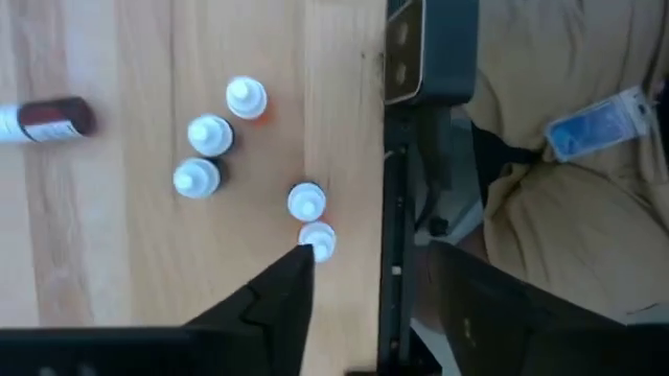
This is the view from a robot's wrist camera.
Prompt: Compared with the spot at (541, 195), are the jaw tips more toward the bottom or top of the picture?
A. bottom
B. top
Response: A. bottom

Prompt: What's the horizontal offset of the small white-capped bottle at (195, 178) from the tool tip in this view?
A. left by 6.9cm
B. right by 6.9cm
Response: A. left by 6.9cm

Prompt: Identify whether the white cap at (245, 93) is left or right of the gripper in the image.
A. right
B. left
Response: B. left

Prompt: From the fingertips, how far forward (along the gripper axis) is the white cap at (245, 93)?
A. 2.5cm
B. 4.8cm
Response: B. 4.8cm

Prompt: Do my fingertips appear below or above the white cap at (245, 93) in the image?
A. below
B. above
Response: A. below

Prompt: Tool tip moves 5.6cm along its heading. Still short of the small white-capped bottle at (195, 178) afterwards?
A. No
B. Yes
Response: A. No

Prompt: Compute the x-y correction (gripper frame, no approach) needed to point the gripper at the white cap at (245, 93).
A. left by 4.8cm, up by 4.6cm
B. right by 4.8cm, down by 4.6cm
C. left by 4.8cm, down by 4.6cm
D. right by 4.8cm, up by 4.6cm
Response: A. left by 4.8cm, up by 4.6cm

